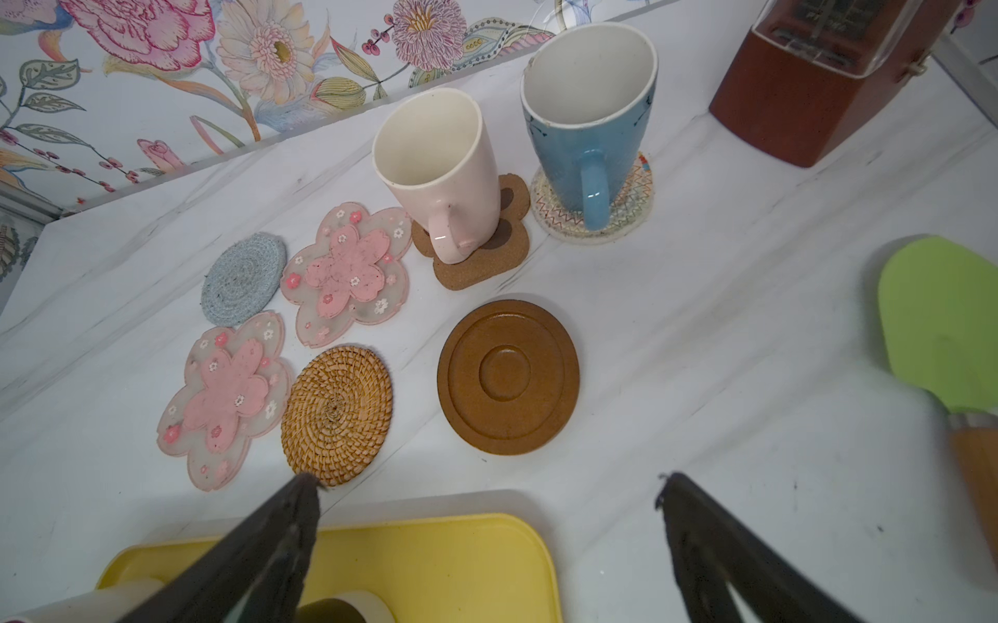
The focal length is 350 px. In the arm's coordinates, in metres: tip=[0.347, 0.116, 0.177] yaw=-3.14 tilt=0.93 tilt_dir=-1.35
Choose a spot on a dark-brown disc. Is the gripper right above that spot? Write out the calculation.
Dark-brown disc: pixel (508, 376)
Spot straight below the gripper: (550, 476)
Offset right in the picture ~ -0.026 m
Offset up in the picture ~ 0.065 m
Picture right, in the arm's axes = (cos(yaw), sin(yaw)) = (cos(-3.14), sin(-3.14)) = (-1.000, -0.002)
Picture up, in the arm's axes = (-sin(yaw), cos(yaw)) = (0.002, -1.000)
Move = offset right * picture right + offset up * picture up = -0.026 * (-1.000, -0.002) + 0.065 * (0.002, -1.000) = (0.026, -0.065) m
Goal = tip + move = (0.347, 0.116) + (0.026, -0.065) = (0.373, 0.051) m
Distance to move = sqrt(0.026**2 + (-0.065)**2) = 0.070 m
Lined up (within 0.02 m)? 0.070 >= 0.02, so no
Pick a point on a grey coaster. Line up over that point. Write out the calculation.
Grey coaster: pixel (244, 276)
Spot straight below the gripper: (550, 476)
Offset right in the picture ~ -0.322 m
Offset up in the picture ~ 0.188 m
Picture right, in the arm's axes = (cos(yaw), sin(yaw)) = (cos(-3.14), sin(-3.14)) = (-1.000, -0.002)
Picture up, in the arm's axes = (-sin(yaw), cos(yaw)) = (0.002, -1.000)
Move = offset right * picture right + offset up * picture up = -0.322 * (-1.000, -0.002) + 0.188 * (0.002, -1.000) = (0.322, -0.187) m
Goal = tip + move = (0.347, 0.116) + (0.322, -0.187) = (0.669, -0.071) m
Distance to move = sqrt(0.322**2 + (-0.187)**2) = 0.372 m
Already lined up (within 0.02 m)? 0.372 >= 0.02, so no
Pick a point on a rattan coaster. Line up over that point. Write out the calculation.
Rattan coaster: pixel (337, 411)
Spot straight below the gripper: (550, 476)
Offset right in the picture ~ -0.175 m
Offset up in the picture ~ 0.047 m
Picture right, in the arm's axes = (cos(yaw), sin(yaw)) = (cos(-3.14), sin(-3.14)) = (-1.000, -0.002)
Picture up, in the arm's axes = (-sin(yaw), cos(yaw)) = (0.002, -1.000)
Move = offset right * picture right + offset up * picture up = -0.175 * (-1.000, -0.002) + 0.047 * (0.002, -1.000) = (0.175, -0.047) m
Goal = tip + move = (0.347, 0.116) + (0.175, -0.047) = (0.522, 0.069) m
Distance to move = sqrt(0.175**2 + (-0.047)**2) = 0.181 m
Already lined up (within 0.02 m)? 0.181 >= 0.02, so no
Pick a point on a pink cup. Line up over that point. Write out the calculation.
Pink cup: pixel (436, 161)
Spot straight below the gripper: (550, 476)
Offset right in the picture ~ -0.065 m
Offset up in the picture ~ 0.216 m
Picture right, in the arm's axes = (cos(yaw), sin(yaw)) = (cos(-3.14), sin(-3.14)) = (-1.000, -0.002)
Picture up, in the arm's axes = (-sin(yaw), cos(yaw)) = (0.002, -1.000)
Move = offset right * picture right + offset up * picture up = -0.065 * (-1.000, -0.002) + 0.216 * (0.002, -1.000) = (0.065, -0.216) m
Goal = tip + move = (0.347, 0.116) + (0.065, -0.216) = (0.412, -0.100) m
Distance to move = sqrt(0.065**2 + (-0.216)**2) = 0.226 m
Already lined up (within 0.02 m)? 0.226 >= 0.02, so no
